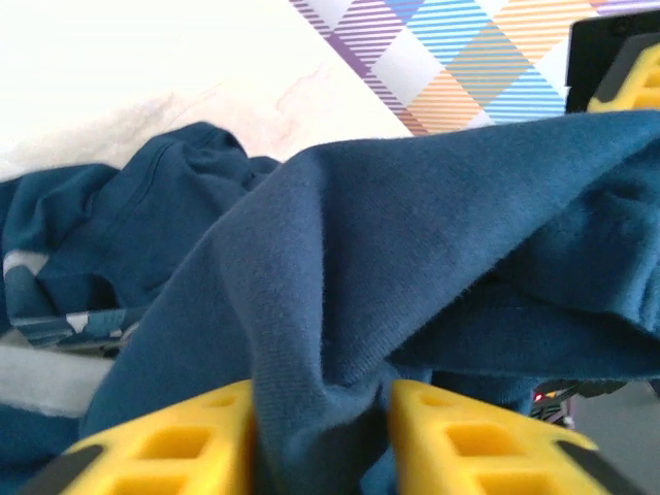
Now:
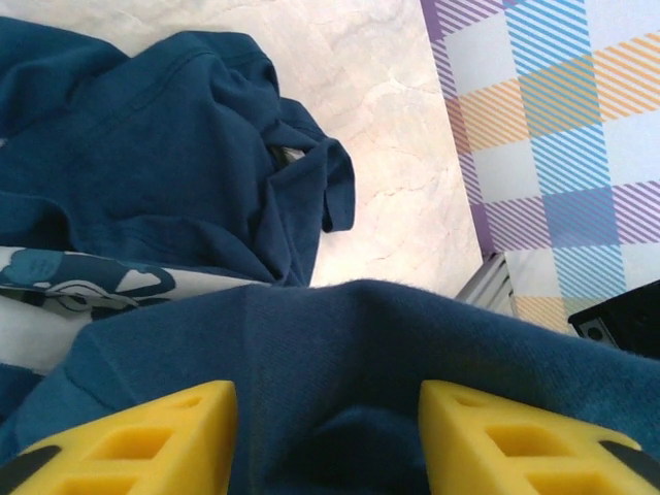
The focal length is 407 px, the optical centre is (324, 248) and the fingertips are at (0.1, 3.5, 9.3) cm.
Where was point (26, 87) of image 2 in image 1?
[52, 210]
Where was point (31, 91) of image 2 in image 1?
[56, 212]
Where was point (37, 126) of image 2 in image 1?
[69, 238]
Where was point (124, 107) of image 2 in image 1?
[128, 203]
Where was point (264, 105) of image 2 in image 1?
[236, 163]
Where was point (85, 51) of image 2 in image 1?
[84, 173]
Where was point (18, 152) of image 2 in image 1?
[61, 260]
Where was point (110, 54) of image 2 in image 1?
[104, 171]
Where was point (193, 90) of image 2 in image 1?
[175, 170]
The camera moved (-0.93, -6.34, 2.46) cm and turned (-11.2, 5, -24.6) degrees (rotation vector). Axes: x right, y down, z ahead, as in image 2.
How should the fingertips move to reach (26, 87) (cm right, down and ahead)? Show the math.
Same point in image 1: (52, 210)
Lens distortion: small
With the camera's turn undone = (52, 210) rotated by (11.2, -5, 24.6) degrees = (42, -12)
Disparity in y = -12 − 87 = -99 px
Pixels from centre = -12 − 248 = -260 px
Depth = (focal length × move down − pixels from centre × move ahead) / disparity = (407 × (-6.34) − (-260) × 2.46) / (-99) = (-2580.38 − (-639.6)) / (-99) = -1940.78 / (-99) = 19.6 cm
Right of the camera ≈ -14.6 cm
Down from the camera ≈ -7.9 cm
From the fingertips = (right, down, depth) − fingertips = (-14.6, -7.9, 19.6) − (0.1, 3.5, 9.3) = (-14.7, -11.4, 10.3) cm
Between the fingers? no
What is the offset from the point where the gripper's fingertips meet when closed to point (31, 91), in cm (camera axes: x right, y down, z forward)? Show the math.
Same point in image 1: (56, 212)
Lens distortion: small
With the camera's turn undone = (56, 212) rotated by (11.2, -5, 24.6) degrees = (46, -7)
Disparity in y = -7 − 91 = -98 px
Pixels from centre = -7 − 248 = -255 px
Depth = (focal length × move down − pixels from centre × move ahead) / disparity = (407 × (-6.34) − (-255) × 2.46) / (-98) = (-2580.38 − (-627.3)) / (-98) = -1953.08 / (-98) = 19.9 cm
Right of the camera ≈ -14.5 cm
Down from the camera ≈ -7.8 cm
From the fingertips = (right, down, depth) − fingertips = (-14.5, -7.8, 19.9) − (0.1, 3.5, 9.3) = (-14.6, -11.3, 10.6) cm
Between the fingers? no
